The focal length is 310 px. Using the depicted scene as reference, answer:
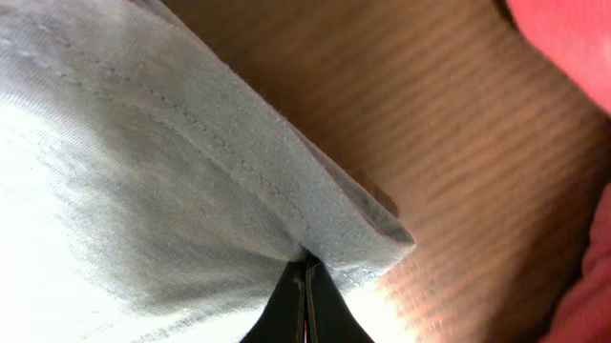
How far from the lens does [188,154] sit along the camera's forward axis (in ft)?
0.28

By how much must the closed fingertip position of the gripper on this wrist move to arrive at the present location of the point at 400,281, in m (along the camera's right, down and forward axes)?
(0.032, 0.002, 0.007)

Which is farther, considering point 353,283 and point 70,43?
point 353,283

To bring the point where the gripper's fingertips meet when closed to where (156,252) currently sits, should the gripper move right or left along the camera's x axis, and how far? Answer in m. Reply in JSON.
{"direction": "left", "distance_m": 0.042}

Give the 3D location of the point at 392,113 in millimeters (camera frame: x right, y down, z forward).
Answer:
(26, -16, 90)

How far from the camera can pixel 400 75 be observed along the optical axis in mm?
87

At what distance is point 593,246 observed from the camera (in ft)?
0.33

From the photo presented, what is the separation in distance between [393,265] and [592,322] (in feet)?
0.20

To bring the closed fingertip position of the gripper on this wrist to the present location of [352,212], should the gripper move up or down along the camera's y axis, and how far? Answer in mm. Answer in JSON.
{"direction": "up", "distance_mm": 22}

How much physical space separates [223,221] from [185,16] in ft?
0.18

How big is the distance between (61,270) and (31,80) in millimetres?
53

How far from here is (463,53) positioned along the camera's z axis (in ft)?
0.29

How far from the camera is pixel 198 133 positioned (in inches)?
3.32

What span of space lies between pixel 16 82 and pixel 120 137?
26mm

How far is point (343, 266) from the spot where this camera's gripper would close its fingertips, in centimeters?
1.4

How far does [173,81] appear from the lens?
0.08 metres

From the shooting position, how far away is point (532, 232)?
10.3 cm

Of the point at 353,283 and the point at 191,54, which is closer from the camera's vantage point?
the point at 191,54

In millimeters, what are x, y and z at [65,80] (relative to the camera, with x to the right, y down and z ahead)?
(-59, -23, 77)

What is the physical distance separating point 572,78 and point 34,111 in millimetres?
145

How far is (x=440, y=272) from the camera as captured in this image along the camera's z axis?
0.337 ft

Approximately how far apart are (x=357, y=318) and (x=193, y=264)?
0.186ft

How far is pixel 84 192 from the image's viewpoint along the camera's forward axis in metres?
0.08

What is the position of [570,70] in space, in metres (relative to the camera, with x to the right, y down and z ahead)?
(0.075, -0.028, 0.086)
